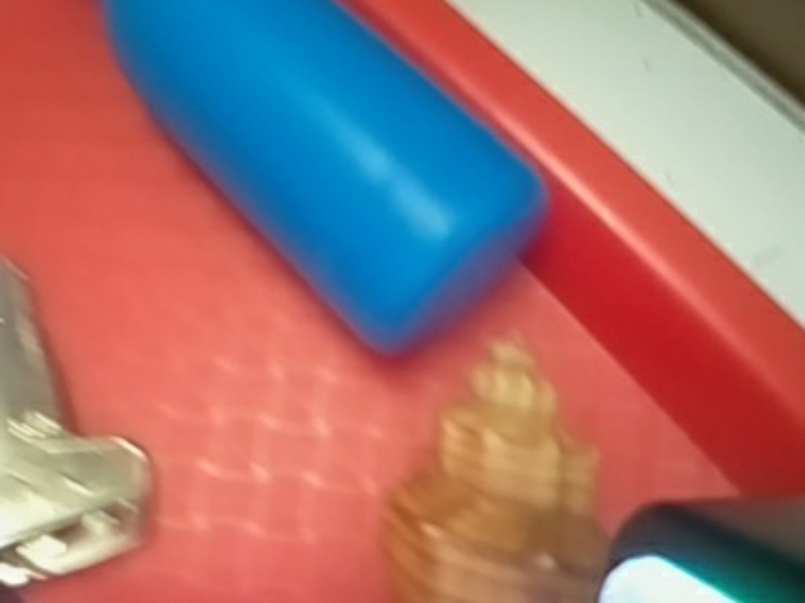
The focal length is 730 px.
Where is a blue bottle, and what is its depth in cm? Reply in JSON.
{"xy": [376, 183], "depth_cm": 10.1}
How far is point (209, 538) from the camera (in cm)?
11.3
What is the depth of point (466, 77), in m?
0.113
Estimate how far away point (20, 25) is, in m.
0.142
